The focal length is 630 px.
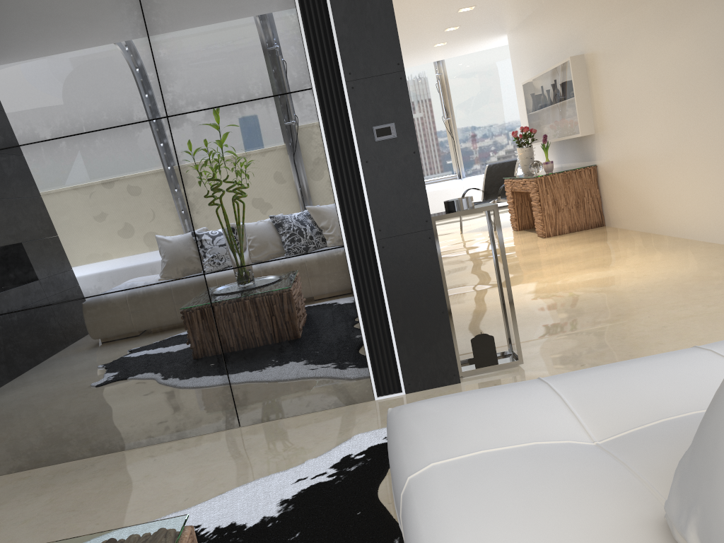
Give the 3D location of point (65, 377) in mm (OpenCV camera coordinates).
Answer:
(-1492, 535, 3155)

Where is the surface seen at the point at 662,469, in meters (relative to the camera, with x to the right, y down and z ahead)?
(0.57, 0.38, 1.20)

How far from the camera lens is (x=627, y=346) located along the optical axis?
3.29 m

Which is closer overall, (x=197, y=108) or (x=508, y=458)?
(x=508, y=458)

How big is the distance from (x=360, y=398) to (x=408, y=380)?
265 mm

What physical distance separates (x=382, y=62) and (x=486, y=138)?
10191mm

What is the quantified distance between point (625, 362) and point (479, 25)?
7.98 meters

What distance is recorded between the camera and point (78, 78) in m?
2.96

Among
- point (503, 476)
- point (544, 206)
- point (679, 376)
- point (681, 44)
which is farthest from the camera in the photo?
point (544, 206)

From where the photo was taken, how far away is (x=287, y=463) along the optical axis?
8.83ft

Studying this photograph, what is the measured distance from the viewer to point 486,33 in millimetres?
9501

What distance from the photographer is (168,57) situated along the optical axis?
2964 mm

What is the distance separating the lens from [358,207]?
10.2 ft

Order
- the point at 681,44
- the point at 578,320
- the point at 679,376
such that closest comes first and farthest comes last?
the point at 679,376, the point at 578,320, the point at 681,44

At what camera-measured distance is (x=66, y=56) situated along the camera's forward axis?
2.95 m

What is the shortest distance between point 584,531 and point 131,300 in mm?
2582

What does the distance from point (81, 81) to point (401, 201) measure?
1624mm

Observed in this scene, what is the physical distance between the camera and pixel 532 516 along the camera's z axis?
1109 millimetres

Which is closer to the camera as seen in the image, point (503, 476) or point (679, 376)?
point (503, 476)

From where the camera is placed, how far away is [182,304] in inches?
123

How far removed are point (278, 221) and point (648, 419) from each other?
2056mm

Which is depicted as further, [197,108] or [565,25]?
[565,25]

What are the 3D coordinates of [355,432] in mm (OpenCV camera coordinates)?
(-28, 738, 2878)
